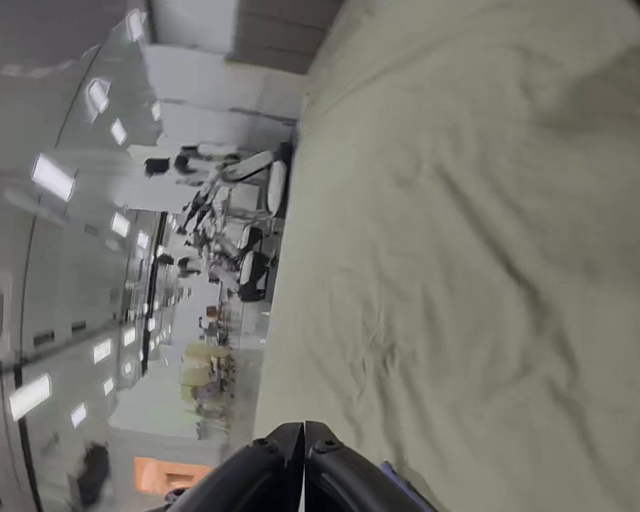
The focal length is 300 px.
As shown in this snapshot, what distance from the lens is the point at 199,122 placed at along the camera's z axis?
3612 mm

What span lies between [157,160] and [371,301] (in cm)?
274.3

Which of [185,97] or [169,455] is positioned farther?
[169,455]

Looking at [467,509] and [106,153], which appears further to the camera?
[106,153]

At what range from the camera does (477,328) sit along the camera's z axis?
218mm

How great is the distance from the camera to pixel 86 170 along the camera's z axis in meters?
4.98

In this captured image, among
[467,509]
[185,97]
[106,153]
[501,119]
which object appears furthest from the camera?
[106,153]

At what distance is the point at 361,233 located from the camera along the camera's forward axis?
446 mm

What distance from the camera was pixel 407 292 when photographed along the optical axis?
0.32 metres

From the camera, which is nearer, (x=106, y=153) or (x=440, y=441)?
(x=440, y=441)

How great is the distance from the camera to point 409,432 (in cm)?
25.9

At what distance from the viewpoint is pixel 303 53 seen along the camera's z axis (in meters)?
1.07

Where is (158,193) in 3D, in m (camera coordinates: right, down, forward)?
(-3.331, -1.405, 5.586)

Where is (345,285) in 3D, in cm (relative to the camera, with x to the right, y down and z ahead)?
(4.1, 4.7, 47.2)

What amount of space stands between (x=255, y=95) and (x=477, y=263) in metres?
3.45

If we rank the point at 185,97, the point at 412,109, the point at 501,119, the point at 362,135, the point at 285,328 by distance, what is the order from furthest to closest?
the point at 185,97
the point at 285,328
the point at 362,135
the point at 412,109
the point at 501,119

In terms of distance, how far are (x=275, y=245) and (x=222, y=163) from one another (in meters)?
1.24

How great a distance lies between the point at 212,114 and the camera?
3.42m

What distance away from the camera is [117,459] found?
5.05m

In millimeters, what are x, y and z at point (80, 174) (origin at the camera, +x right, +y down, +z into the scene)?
(-5034, -1961, 4927)

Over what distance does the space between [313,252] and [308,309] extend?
12.7 cm

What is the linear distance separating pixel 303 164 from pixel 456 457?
887 millimetres

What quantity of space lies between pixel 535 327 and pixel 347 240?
13.70 inches
